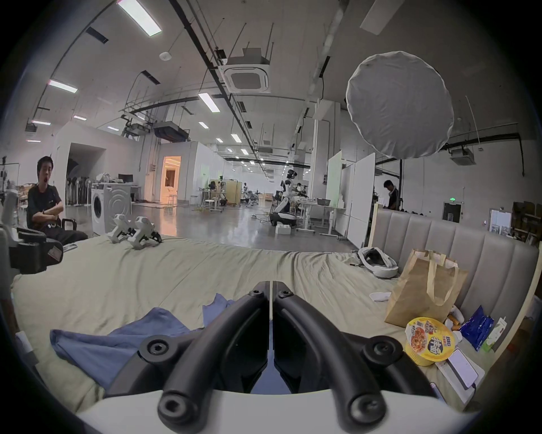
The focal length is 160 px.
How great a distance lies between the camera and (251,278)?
2.102 feet

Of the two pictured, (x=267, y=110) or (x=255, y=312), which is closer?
(x=255, y=312)

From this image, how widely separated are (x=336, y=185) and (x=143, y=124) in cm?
794.7

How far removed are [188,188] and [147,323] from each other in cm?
708.1

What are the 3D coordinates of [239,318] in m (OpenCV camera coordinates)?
(-0.015, 0.048, 0.067)

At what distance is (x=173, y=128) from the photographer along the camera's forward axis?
5.096 m

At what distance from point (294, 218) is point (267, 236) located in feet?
3.473

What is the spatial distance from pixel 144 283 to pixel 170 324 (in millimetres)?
241

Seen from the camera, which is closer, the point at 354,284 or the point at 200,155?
the point at 354,284

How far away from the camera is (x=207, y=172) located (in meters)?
6.984

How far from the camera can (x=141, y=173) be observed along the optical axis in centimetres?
537.3

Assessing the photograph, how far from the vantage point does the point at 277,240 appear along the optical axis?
3119 mm

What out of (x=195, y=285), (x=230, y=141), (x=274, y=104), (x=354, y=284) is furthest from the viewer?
(x=230, y=141)

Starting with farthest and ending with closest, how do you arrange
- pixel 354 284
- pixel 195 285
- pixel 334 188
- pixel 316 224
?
pixel 316 224 → pixel 334 188 → pixel 354 284 → pixel 195 285

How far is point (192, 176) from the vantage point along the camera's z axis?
631.3 centimetres

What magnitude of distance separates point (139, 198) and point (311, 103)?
812.9cm

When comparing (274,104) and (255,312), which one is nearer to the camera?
(255,312)

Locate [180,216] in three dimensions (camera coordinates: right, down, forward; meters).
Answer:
(-2.698, -0.036, 4.330)

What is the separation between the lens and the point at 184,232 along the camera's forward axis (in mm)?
3040

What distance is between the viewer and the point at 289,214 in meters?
4.176

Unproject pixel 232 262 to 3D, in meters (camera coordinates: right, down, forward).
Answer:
(-0.193, 0.225, 0.763)

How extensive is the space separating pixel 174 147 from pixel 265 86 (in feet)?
18.099

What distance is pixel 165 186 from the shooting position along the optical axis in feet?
20.660
